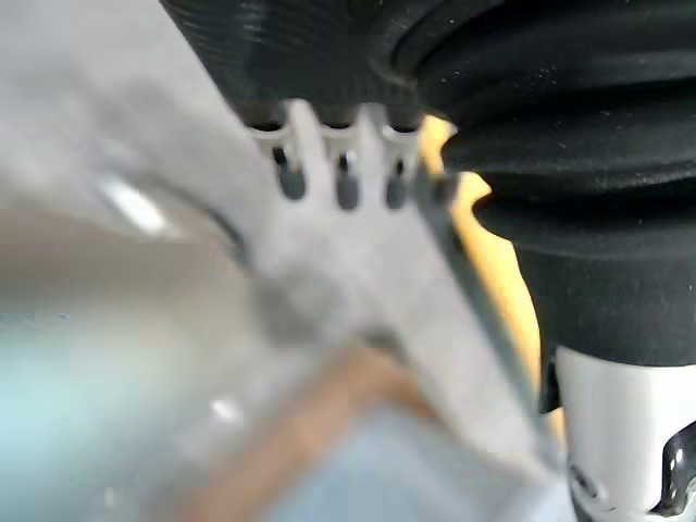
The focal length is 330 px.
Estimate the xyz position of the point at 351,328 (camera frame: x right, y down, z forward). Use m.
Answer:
(-0.014, 0.124, 0.706)

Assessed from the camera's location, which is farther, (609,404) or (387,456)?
(387,456)

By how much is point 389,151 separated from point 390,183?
0.031 m

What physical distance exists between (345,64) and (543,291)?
0.080 m

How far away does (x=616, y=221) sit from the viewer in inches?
2.29

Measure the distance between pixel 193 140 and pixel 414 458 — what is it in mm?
558

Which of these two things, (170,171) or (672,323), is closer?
(672,323)

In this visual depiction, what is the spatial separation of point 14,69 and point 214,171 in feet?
0.832

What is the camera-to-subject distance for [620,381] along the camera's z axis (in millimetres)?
88

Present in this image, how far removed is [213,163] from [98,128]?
0.485 feet

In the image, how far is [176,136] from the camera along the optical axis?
49.6 centimetres

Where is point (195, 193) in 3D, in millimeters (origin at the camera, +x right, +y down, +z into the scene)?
(-256, -123, 517)

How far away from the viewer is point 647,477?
97mm

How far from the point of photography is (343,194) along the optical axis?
17.5 cm

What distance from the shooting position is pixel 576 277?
0.076 m

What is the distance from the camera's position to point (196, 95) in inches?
19.79

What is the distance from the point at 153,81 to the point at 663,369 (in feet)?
2.022

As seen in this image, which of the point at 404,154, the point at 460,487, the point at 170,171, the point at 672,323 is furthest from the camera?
the point at 170,171

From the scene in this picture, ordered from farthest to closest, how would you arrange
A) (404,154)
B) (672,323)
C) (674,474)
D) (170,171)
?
(170,171)
(404,154)
(674,474)
(672,323)

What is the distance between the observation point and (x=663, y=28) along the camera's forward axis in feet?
0.150

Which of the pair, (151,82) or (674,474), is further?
(151,82)

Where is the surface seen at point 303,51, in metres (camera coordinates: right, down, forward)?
(-0.014, -0.056, 0.084)

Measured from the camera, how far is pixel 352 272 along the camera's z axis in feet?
2.257
